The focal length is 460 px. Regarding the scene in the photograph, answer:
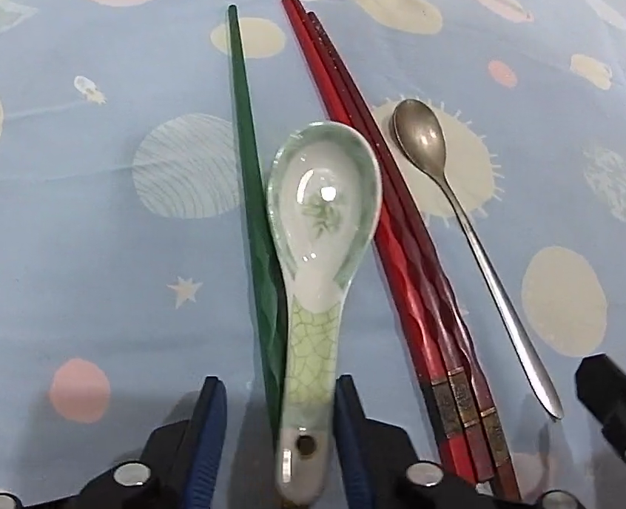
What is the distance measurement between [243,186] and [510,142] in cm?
13.4

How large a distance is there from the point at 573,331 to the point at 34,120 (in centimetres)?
23.4

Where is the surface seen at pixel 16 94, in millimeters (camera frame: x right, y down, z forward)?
(-123, -69, 153)

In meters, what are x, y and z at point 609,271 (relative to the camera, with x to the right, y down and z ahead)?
(0.141, 0.007, 0.183)

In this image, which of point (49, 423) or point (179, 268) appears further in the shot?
point (179, 268)

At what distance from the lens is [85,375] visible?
11.9 cm

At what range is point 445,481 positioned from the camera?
0.242ft

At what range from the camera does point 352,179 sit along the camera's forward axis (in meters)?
0.144

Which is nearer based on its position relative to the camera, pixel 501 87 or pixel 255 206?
pixel 255 206

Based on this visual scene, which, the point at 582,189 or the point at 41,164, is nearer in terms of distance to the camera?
the point at 41,164

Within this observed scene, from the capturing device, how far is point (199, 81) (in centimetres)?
17.7

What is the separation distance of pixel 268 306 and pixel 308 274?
0.054 feet

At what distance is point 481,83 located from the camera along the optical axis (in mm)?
218

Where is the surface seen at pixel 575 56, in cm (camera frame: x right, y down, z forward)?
(18.7, -13.9, 26.0)

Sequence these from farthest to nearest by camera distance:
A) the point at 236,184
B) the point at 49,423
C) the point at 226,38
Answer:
1. the point at 226,38
2. the point at 236,184
3. the point at 49,423

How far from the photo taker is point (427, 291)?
0.153 meters

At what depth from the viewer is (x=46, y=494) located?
10.0cm

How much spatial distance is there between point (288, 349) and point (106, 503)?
69 millimetres

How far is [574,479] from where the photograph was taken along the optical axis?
0.136m

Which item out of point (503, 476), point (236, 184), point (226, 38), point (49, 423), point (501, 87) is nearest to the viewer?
point (49, 423)

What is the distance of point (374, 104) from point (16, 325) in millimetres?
165

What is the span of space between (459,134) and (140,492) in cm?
18.9

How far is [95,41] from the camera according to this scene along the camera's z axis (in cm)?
17.5
